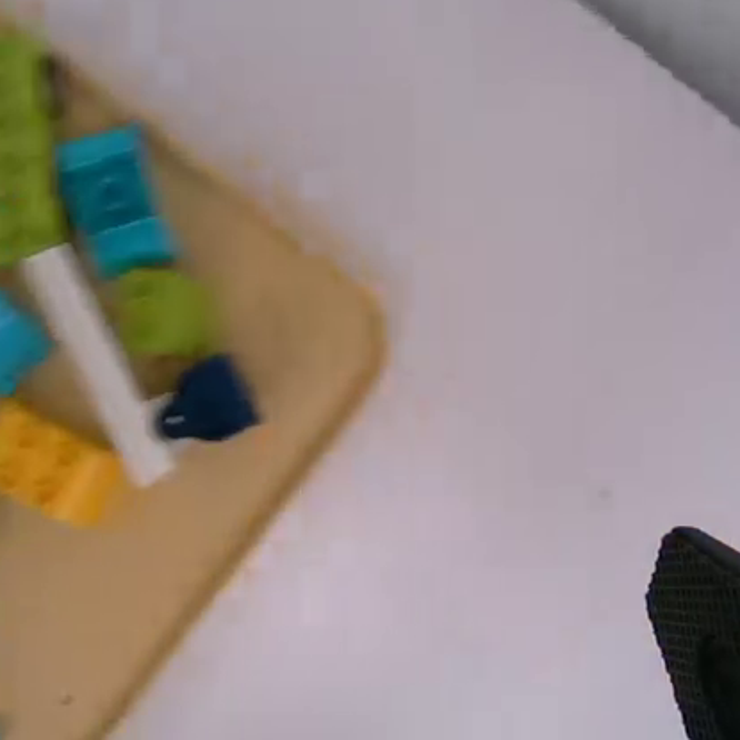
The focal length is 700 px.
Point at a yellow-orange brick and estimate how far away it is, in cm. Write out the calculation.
Location: (49, 462)
Edges: (30, 507), (70, 430)
Apparent span = √((70 − 30)² + (507 − 430)²) = 87 px
Physical span ≈ 3.5 cm
Distance from the camera = focal length × physical span / apparent span = 700 × 3.5 / 87 = 28.2 cm
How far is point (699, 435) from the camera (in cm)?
32.2
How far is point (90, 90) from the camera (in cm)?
30.6
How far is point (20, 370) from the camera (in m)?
0.290
